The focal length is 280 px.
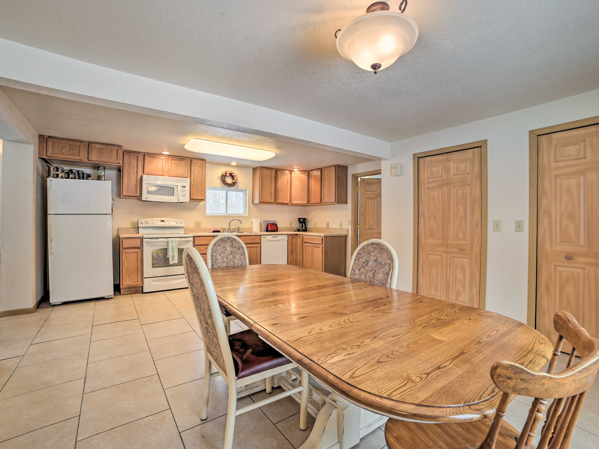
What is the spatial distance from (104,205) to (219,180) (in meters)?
2.01

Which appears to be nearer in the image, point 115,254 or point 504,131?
point 504,131

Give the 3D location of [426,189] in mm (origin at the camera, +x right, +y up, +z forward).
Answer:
(1591, 442, 3537)

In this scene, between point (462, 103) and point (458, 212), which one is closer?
point (462, 103)

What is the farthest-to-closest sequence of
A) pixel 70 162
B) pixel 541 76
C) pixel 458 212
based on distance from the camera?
pixel 70 162
pixel 458 212
pixel 541 76

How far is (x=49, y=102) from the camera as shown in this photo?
2.40 m

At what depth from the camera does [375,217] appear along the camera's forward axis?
4986mm

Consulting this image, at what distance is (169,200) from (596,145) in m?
4.99

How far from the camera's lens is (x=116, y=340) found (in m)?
2.55

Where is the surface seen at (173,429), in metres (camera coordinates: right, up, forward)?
(-0.69, -1.11, 1.49)

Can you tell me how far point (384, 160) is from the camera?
4.04 m

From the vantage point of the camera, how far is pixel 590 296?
2400 mm

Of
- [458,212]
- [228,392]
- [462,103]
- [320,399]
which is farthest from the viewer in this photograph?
[458,212]

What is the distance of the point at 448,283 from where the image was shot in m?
3.33

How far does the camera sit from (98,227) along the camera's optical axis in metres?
3.71

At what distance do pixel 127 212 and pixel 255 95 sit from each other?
3.31 meters

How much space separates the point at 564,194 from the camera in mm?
2531

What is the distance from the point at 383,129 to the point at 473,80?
123 cm

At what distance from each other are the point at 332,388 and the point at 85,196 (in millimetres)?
4199

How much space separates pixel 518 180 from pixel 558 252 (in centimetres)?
74

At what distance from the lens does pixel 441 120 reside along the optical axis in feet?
10.0

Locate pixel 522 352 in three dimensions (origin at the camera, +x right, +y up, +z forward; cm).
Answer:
(72, -41, 92)

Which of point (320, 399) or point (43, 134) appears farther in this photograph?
point (43, 134)
